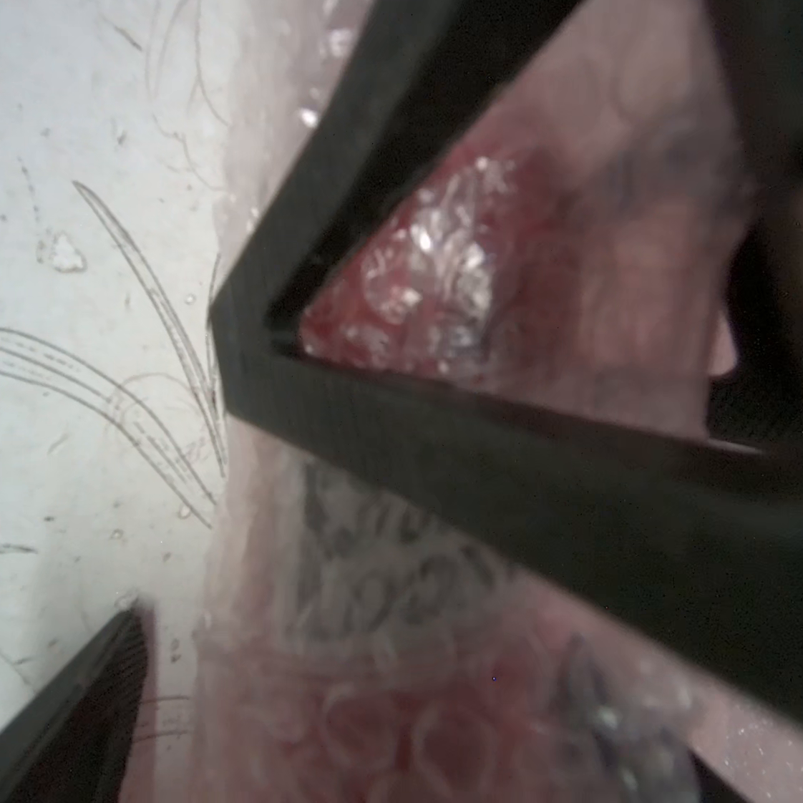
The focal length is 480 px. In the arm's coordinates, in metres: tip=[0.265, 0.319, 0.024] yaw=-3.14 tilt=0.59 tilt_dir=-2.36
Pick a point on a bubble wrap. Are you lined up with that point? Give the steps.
Bubble wrap: pixel (536, 688)
Spot straight below the gripper: (299, 592)
Gap right in the picture: about 0.025 m
Gap up in the picture: about 0.001 m
Picture right, in the arm's axes = (cos(yaw), sin(yaw)) = (cos(-3.14), sin(-3.14)) = (-1.000, -0.002)
Picture up, in the arm's axes = (-sin(yaw), cos(yaw)) = (0.002, -1.000)
Move = gap right * picture right + gap up * picture up = 0.025 * (-1.000, -0.002) + 0.001 * (0.002, -1.000) = (-0.025, -0.001) m
Target = tip + move = (0.265, 0.319) + (-0.025, -0.001) = (0.240, 0.318) m
Distance to move = sqrt((-0.025)^2 + (-0.001)^2) = 0.025 m
Lined up (within 0.02 m)? 0.025 >= 0.02, so no
